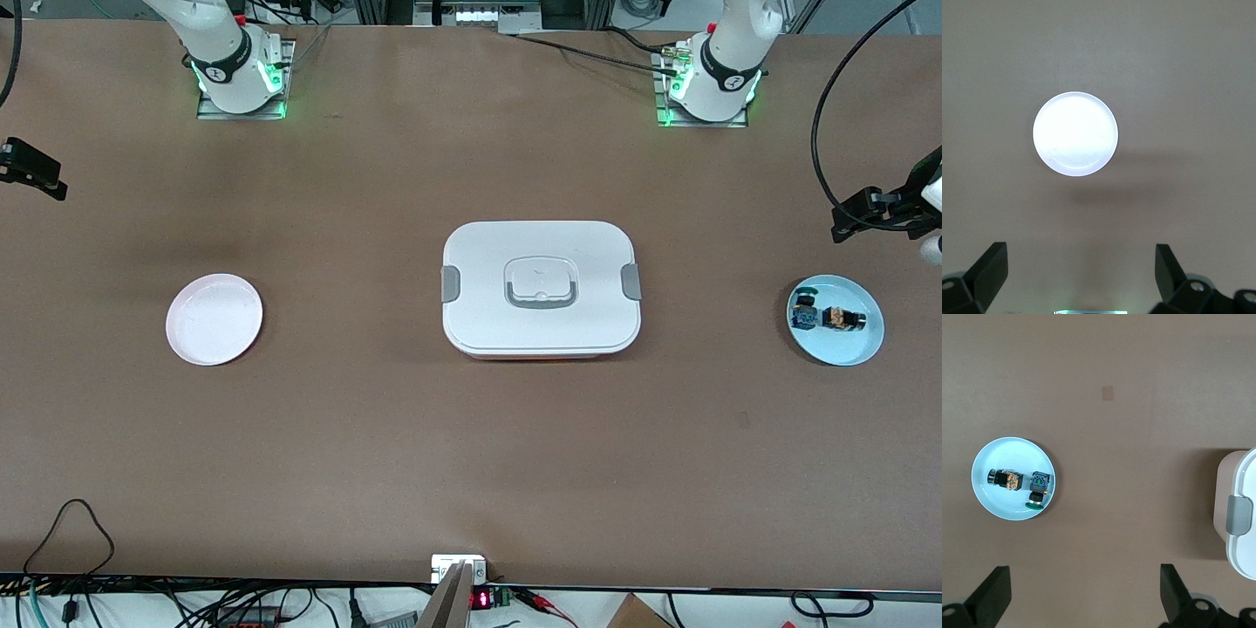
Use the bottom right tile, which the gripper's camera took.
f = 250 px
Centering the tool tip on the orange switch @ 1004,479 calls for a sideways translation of 20 centimetres to the left.
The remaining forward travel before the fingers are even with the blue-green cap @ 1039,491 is 37 centimetres.
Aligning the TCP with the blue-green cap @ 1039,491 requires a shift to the left.
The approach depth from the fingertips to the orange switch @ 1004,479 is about 37 centimetres.
